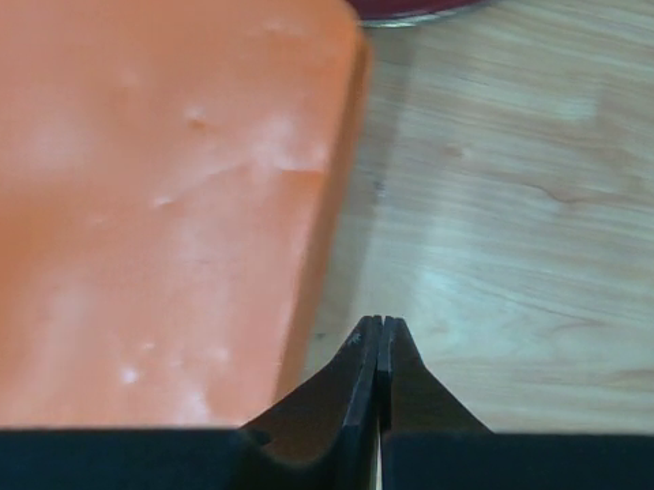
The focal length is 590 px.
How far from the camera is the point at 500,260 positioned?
29.4 cm

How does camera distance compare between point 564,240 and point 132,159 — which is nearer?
point 132,159

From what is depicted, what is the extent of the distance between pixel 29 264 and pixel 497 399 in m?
0.23

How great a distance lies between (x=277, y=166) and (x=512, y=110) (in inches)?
5.22

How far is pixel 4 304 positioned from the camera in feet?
0.78

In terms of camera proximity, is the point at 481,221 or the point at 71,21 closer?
the point at 71,21

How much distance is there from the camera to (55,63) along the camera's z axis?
9.05 inches

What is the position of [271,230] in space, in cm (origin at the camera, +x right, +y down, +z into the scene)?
(-2.0, -0.5, 23.0)

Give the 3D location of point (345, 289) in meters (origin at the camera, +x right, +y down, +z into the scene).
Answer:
(0.011, 0.023, 0.301)

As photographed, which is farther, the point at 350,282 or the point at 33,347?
the point at 350,282

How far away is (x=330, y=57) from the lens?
8.79 inches

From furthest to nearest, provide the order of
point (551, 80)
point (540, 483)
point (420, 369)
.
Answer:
point (551, 80)
point (420, 369)
point (540, 483)

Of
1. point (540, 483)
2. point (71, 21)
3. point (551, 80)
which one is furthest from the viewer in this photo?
point (551, 80)

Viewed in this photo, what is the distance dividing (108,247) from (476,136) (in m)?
0.18

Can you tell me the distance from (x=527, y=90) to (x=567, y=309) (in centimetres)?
11.5

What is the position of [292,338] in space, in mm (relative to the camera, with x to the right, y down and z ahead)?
(-13, 37, 238)

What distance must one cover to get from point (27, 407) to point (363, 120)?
0.619 feet

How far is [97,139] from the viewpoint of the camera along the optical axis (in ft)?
0.76

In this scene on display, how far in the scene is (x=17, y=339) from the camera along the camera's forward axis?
0.781 feet

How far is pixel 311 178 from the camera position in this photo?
0.747 ft

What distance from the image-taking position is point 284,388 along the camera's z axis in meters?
0.24

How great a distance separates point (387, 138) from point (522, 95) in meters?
0.07

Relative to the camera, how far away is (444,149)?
0.956 feet
